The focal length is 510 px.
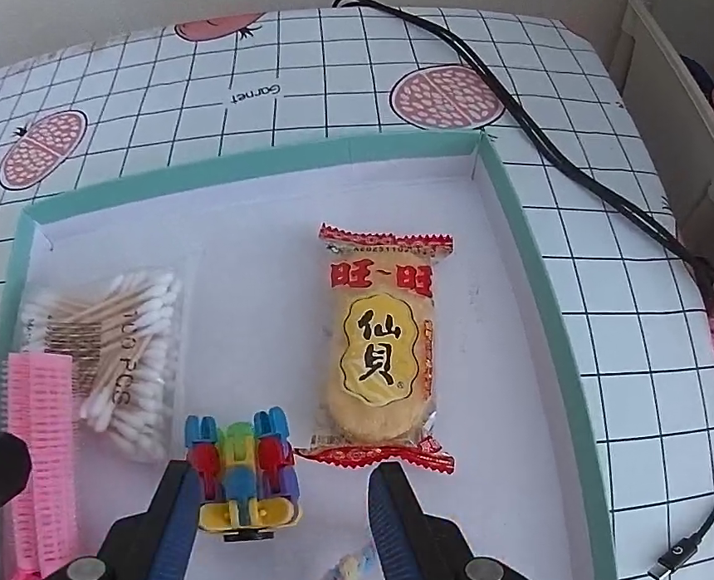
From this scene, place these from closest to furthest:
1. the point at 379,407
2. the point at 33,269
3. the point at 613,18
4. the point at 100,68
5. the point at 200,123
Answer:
the point at 379,407
the point at 33,269
the point at 200,123
the point at 100,68
the point at 613,18

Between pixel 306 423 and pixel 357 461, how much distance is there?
32 mm

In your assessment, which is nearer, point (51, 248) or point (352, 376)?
point (352, 376)

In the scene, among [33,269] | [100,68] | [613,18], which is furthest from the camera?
[613,18]

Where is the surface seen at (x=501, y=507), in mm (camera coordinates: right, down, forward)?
(57, 80, 175)

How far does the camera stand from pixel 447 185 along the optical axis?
0.801 feet

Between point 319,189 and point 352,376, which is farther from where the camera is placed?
point 319,189

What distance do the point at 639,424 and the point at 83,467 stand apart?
0.237m

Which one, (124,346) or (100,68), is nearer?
(124,346)

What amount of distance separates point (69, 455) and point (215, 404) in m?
0.062

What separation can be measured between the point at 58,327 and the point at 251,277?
0.281 ft

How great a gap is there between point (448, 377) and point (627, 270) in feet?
0.366

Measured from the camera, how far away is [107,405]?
168mm

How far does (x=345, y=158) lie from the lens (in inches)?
9.14

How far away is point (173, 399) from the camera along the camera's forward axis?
18.0 centimetres

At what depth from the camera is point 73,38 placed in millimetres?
402

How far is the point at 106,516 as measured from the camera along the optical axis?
17.0 cm

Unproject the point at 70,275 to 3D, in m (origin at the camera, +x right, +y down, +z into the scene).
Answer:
(-0.138, -0.009, 0.221)

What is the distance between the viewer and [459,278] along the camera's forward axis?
221 mm

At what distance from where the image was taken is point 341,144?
0.226 m

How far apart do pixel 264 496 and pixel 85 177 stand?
21.7 centimetres

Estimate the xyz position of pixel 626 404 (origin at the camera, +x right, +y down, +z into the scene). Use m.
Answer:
(0.119, 0.046, 0.196)

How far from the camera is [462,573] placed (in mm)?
78
